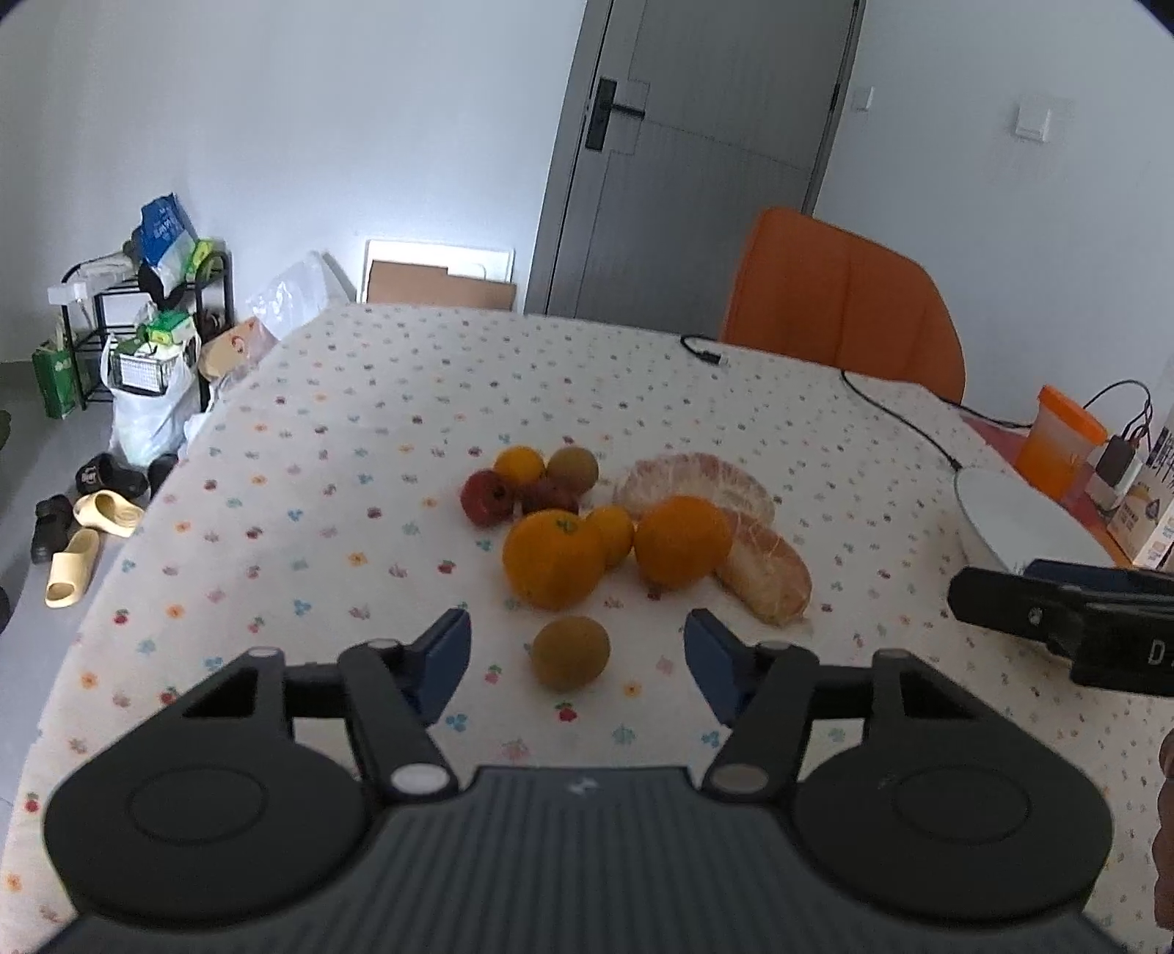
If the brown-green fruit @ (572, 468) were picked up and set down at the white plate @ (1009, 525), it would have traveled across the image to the right.
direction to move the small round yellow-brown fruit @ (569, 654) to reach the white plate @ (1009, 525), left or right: right
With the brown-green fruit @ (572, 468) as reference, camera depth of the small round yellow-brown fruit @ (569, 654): closer.
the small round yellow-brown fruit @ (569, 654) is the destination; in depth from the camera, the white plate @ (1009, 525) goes closer
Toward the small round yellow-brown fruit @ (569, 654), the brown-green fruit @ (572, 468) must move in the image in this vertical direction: down.
